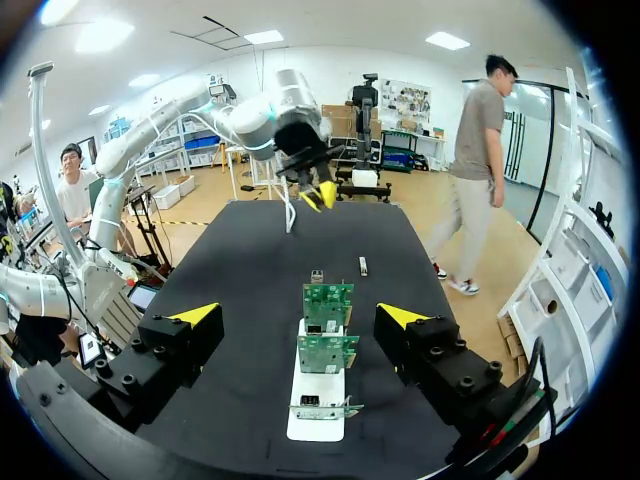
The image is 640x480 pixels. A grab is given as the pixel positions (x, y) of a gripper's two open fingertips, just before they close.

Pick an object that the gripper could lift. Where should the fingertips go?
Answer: [[292, 345], [361, 344]]

